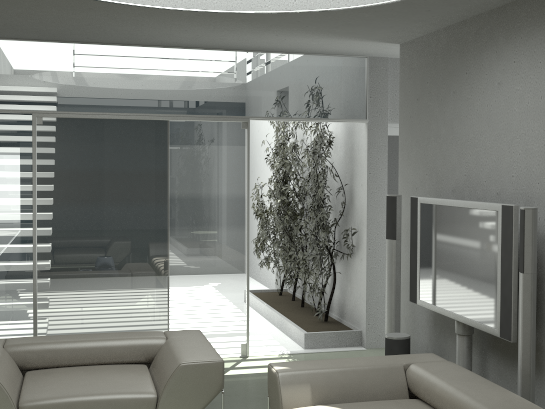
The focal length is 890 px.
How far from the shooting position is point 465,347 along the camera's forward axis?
5.64 meters

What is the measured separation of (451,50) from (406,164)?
3.92 feet

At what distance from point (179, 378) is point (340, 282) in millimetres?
4118

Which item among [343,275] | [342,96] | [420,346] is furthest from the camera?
[343,275]

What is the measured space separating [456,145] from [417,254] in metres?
0.83

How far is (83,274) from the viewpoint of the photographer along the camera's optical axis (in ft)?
24.9

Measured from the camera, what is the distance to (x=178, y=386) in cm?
505

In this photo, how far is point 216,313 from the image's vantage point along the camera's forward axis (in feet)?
25.7

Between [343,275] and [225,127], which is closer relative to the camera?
[225,127]

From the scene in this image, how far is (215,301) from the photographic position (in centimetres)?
783

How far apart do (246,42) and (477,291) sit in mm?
3121

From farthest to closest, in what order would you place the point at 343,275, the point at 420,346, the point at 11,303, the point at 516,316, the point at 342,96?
1. the point at 343,275
2. the point at 342,96
3. the point at 11,303
4. the point at 420,346
5. the point at 516,316

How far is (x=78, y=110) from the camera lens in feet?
24.8

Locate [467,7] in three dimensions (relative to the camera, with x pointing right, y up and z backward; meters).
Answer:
(1.24, 1.26, -5.56)

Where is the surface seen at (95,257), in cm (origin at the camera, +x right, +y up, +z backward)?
(-147, -44, -760)

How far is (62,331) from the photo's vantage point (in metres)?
7.57

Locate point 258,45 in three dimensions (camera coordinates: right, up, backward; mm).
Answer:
(-113, 1341, -7522)

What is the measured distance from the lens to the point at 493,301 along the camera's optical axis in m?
5.11

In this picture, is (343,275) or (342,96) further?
(343,275)

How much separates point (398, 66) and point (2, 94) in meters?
3.45

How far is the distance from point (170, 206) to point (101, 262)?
736 mm

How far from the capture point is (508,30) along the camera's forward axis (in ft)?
17.7

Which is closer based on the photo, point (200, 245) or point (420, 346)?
point (420, 346)
